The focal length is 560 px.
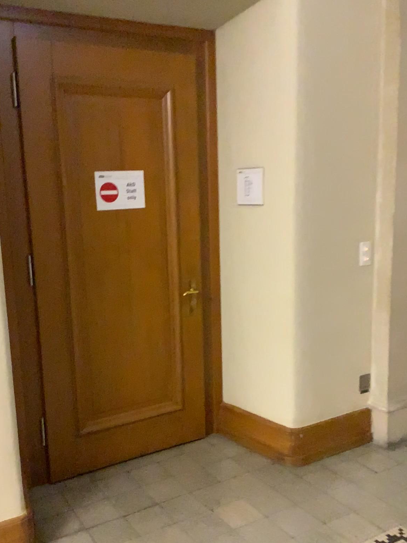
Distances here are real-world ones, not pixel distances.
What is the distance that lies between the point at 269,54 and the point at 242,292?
137cm

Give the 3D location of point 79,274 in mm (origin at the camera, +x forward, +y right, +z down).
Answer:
(3076, -689, 15)

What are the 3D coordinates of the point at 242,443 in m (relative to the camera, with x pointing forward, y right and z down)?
(3.57, 0.25, 1.10)

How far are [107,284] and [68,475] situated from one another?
44.1 inches

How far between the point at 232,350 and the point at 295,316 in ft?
1.90

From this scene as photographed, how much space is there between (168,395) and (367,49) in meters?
2.36

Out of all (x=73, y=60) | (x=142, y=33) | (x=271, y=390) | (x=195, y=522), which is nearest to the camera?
(x=195, y=522)

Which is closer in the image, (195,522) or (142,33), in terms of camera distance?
(195,522)

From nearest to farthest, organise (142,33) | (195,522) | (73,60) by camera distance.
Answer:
(195,522)
(73,60)
(142,33)

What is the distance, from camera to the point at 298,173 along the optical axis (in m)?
3.12

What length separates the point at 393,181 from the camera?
333 centimetres

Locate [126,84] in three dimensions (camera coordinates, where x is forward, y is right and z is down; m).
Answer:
(3.09, -0.42, -1.03)

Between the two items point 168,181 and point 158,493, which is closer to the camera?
point 158,493

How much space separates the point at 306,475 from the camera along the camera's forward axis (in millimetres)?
3194

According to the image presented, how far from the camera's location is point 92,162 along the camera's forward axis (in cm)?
305

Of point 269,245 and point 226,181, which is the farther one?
point 226,181

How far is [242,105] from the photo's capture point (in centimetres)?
330

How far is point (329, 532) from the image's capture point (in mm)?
2634

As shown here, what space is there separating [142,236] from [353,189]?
1271mm

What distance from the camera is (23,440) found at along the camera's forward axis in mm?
3021

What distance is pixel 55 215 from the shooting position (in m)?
2.96

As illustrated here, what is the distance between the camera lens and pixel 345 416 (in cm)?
350

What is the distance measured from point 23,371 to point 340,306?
1881mm
